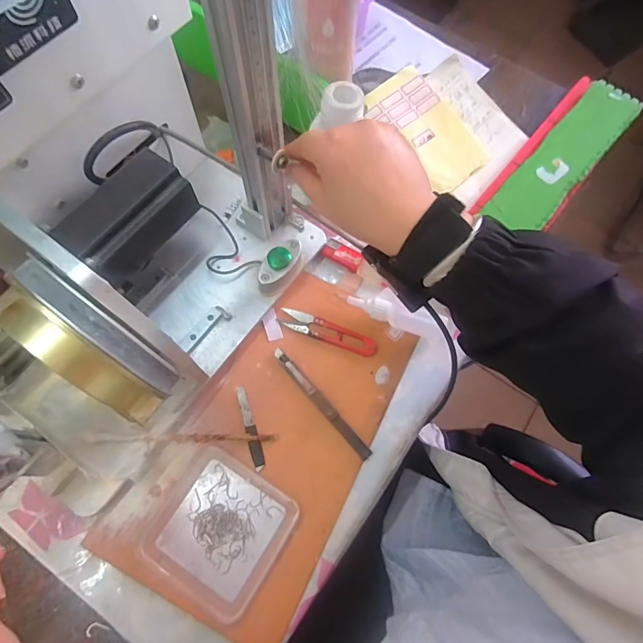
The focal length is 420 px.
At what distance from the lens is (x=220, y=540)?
366 millimetres

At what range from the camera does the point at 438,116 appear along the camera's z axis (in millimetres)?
509

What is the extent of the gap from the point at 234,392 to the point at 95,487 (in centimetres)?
14.3

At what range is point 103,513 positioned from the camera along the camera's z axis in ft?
1.241

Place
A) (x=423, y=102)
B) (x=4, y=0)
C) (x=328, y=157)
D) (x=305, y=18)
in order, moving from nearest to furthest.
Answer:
(x=4, y=0), (x=328, y=157), (x=305, y=18), (x=423, y=102)

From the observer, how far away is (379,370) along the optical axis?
16.78 inches

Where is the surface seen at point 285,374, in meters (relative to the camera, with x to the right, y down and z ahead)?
(-0.037, 0.054, 0.421)

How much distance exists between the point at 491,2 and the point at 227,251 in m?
1.953

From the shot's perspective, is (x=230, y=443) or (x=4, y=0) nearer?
(x=4, y=0)

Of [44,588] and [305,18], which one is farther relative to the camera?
[305,18]

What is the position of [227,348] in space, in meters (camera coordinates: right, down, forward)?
(-0.093, 0.027, 0.412)

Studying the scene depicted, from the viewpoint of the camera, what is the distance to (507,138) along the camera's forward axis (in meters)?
0.527

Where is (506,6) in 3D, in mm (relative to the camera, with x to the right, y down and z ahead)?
(766, -1302, 1727)

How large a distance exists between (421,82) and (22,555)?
64.7 centimetres

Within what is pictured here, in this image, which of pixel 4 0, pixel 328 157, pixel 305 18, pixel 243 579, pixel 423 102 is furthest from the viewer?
pixel 423 102

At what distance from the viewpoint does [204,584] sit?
35.2 centimetres

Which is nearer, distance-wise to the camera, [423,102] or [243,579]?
[243,579]

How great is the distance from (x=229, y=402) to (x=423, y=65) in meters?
0.522

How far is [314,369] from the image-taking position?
1.384ft

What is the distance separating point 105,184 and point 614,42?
1.864 meters

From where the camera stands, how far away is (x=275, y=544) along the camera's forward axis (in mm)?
365

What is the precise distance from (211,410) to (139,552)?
5.24 inches

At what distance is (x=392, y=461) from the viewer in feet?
1.308
